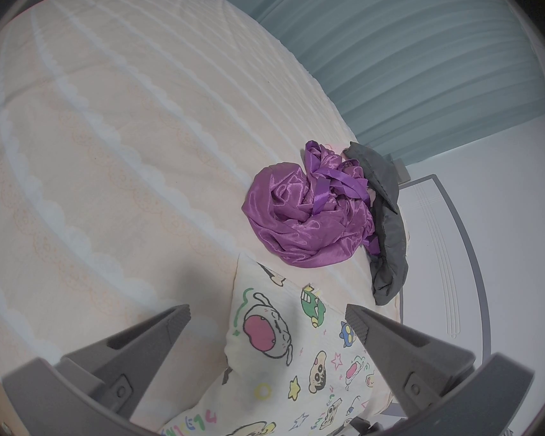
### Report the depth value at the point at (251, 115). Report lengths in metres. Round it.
Roughly 0.24 metres from the viewpoint.

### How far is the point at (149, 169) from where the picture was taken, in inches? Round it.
The camera is 5 inches from the point at (149, 169).

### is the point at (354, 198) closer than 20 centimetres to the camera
No.

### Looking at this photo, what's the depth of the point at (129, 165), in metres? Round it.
About 0.11 metres from the camera.

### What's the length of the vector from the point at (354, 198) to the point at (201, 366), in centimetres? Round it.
Best guess: 35 centimetres.

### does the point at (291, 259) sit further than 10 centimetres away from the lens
Yes.

